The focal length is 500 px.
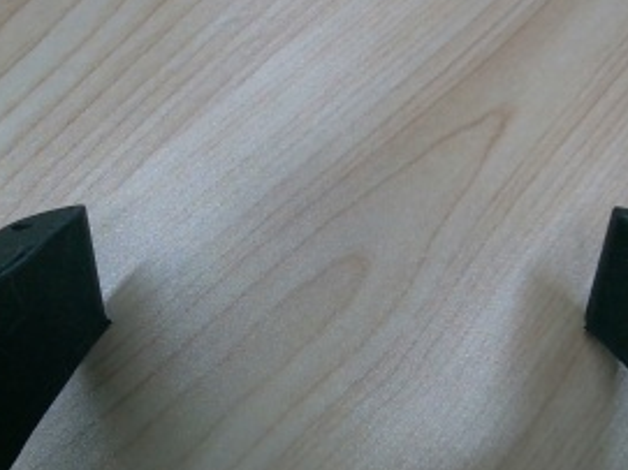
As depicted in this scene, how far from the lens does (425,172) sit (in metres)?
0.109

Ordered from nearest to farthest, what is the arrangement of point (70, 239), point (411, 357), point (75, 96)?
point (70, 239) < point (411, 357) < point (75, 96)

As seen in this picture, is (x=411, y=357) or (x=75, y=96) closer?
(x=411, y=357)

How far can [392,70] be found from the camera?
0.392 ft

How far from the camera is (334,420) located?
9.0cm

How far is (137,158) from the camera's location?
0.359ft

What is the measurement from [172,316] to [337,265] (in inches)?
1.32

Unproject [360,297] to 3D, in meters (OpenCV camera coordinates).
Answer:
(0.009, 0.012, 0.098)

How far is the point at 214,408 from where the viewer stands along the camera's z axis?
0.296ft

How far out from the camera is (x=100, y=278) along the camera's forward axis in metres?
0.100

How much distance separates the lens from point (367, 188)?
0.108m

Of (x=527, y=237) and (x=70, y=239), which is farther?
(x=527, y=237)

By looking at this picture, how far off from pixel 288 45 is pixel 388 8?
1.08 inches

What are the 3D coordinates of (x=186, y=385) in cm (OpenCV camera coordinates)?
(-2.3, 2.8, 9.2)

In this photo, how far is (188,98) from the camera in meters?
0.115

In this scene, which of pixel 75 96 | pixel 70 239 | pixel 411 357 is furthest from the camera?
pixel 75 96

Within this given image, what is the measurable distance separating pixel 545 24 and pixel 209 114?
3.38 inches

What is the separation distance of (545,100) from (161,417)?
0.351ft

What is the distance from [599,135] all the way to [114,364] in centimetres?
11.4

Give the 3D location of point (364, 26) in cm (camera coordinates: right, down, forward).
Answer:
(1.2, -5.1, 12.4)

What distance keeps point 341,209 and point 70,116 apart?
0.065 metres

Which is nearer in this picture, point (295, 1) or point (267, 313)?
point (267, 313)

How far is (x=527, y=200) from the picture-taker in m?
0.107
